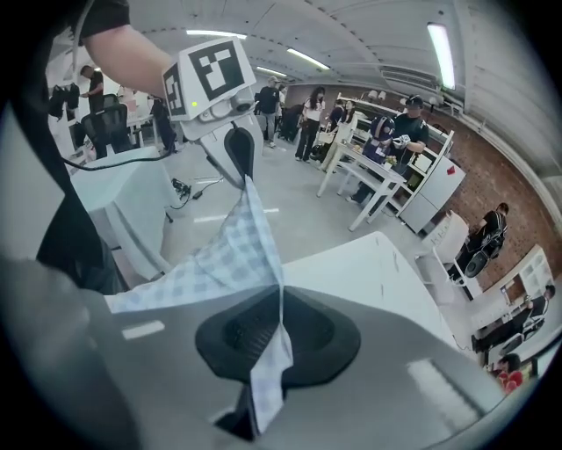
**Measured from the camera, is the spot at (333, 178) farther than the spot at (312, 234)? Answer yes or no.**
Yes

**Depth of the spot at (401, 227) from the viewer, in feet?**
6.7

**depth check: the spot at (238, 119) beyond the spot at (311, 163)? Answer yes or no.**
No

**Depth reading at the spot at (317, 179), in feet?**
7.8

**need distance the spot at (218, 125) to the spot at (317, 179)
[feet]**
8.1

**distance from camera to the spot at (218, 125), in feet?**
0.4

